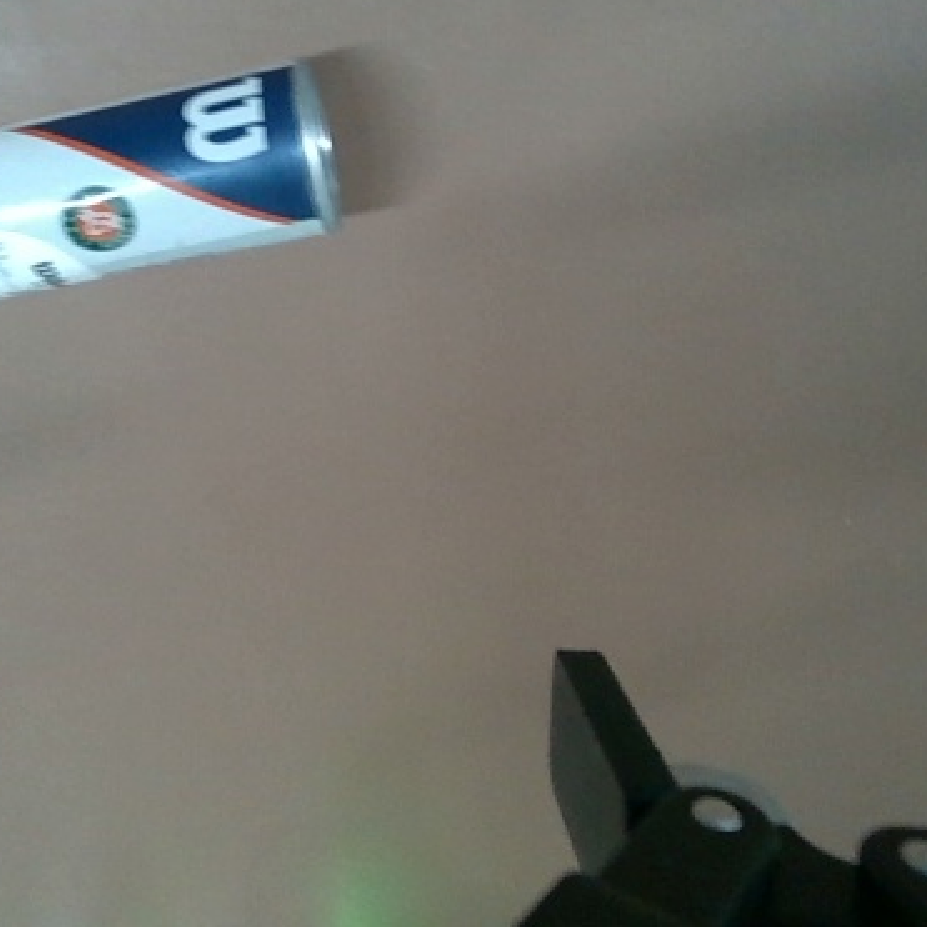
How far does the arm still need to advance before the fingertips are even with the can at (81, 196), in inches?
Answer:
Approximately 9.4 inches.
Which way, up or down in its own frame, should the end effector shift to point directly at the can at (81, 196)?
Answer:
The gripper should go up.
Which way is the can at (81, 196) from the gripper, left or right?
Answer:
That's left.
